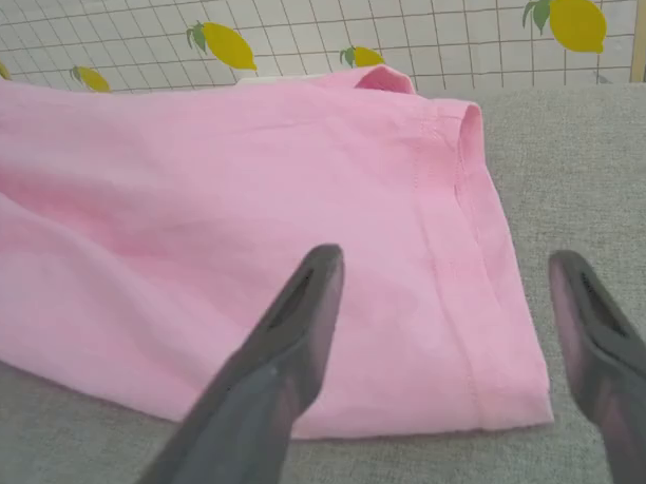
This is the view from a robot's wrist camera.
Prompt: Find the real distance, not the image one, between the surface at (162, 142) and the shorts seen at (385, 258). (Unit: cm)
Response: 11.9

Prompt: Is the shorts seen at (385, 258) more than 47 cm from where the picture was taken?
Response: nope

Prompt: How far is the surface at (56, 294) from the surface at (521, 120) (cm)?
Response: 23.1

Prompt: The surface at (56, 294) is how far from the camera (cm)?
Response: 22.0

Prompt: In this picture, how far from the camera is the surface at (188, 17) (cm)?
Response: 95.1

